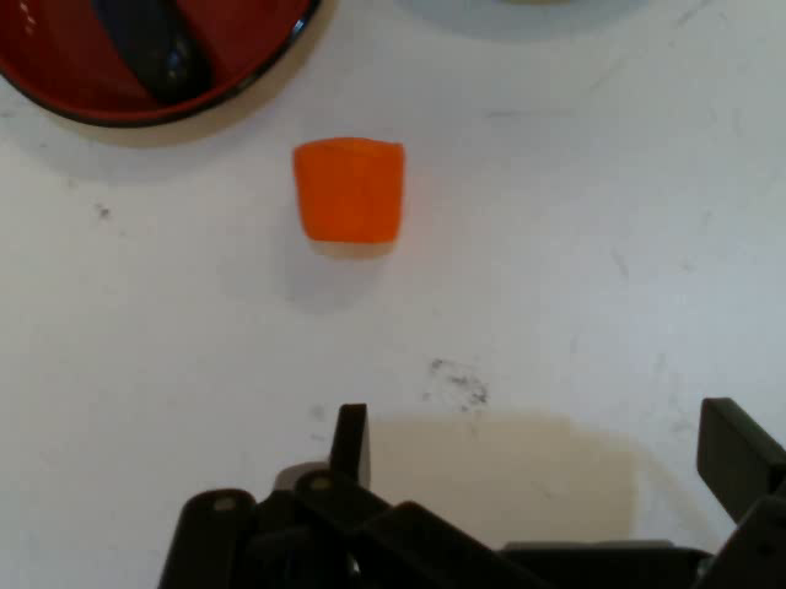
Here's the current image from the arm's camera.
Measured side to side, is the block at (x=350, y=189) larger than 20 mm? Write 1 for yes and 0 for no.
1
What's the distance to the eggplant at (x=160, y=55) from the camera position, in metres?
0.400 m.
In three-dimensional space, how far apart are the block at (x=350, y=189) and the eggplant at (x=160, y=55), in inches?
5.2 in.
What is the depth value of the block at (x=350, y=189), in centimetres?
36.5 cm.
